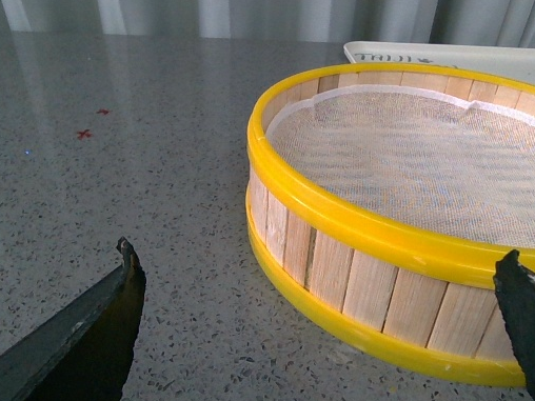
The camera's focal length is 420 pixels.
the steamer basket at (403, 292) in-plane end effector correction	right: 39 mm, down: 46 mm
